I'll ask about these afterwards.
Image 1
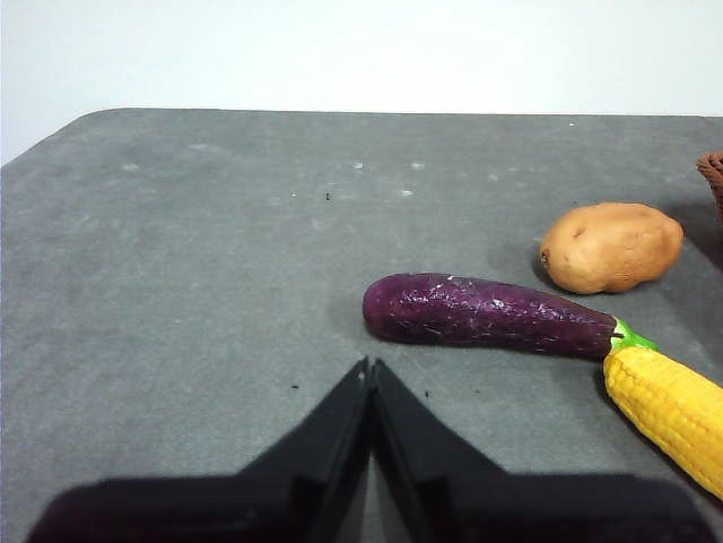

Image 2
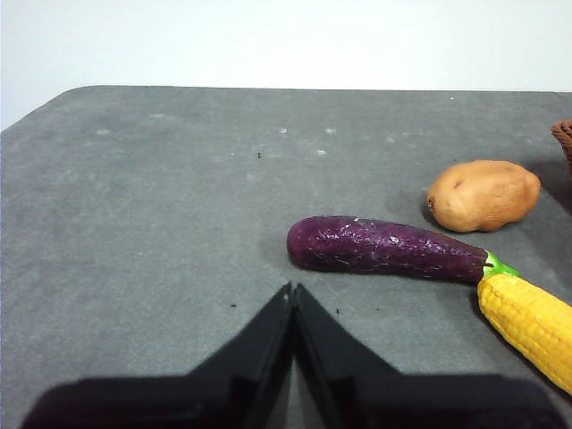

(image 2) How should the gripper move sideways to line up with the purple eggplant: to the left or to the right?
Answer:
right
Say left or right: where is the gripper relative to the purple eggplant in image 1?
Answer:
left
